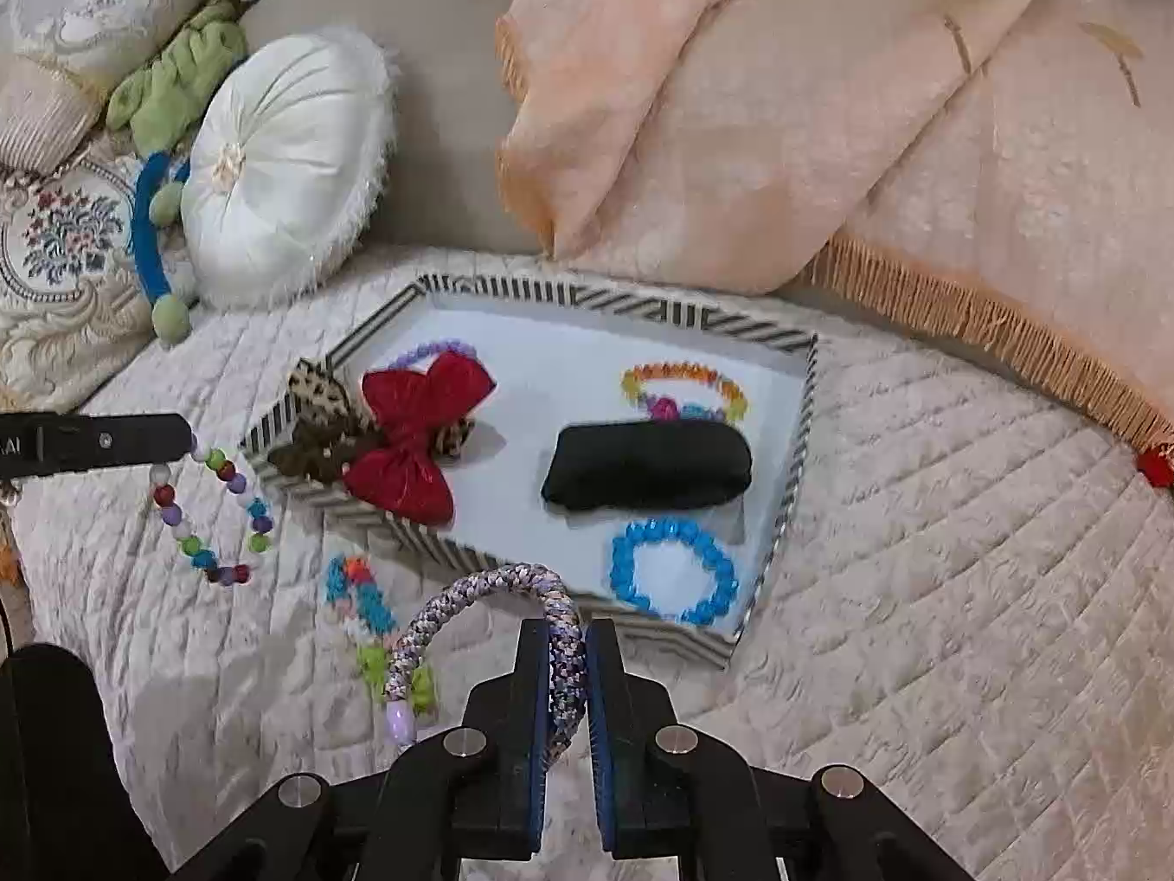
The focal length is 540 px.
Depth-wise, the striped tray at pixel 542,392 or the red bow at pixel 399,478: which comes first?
The red bow.

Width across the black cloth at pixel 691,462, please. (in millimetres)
48 mm.

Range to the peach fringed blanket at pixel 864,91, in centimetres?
24 cm.

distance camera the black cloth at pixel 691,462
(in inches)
10 in.

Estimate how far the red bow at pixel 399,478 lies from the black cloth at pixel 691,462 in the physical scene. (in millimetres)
158 mm.

